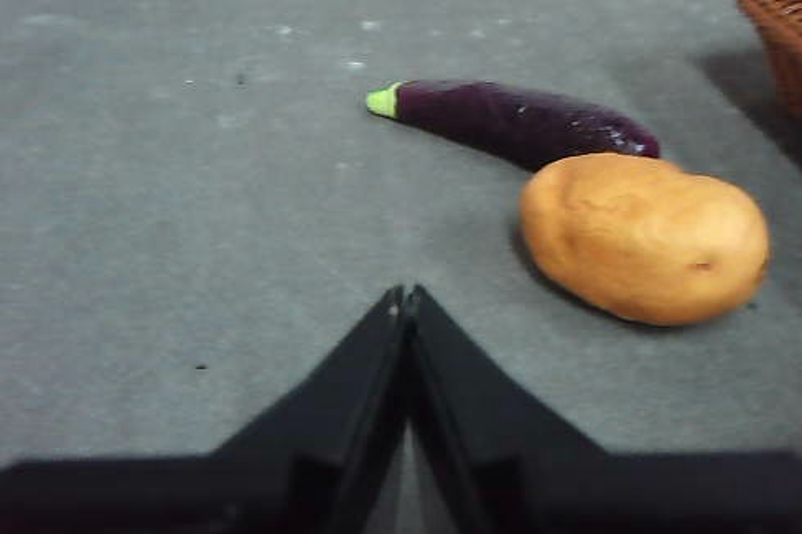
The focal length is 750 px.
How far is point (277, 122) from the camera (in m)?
0.44
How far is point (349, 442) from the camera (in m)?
0.08
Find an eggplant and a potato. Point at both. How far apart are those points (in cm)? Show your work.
Eggplant: pixel (512, 119), depth ~ 38.7 cm
Potato: pixel (644, 234), depth ~ 27.0 cm
Gap in the image plane ~ 5.7 cm
Depth gap = 38.7 - 27.0 = 11.7 cm
Total distance = sqrt(gap in the image plane**2 + depth gap**2) = sqrt(5.7**2 + 11.7**2) = 13.0 cm
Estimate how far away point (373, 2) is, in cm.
62.1
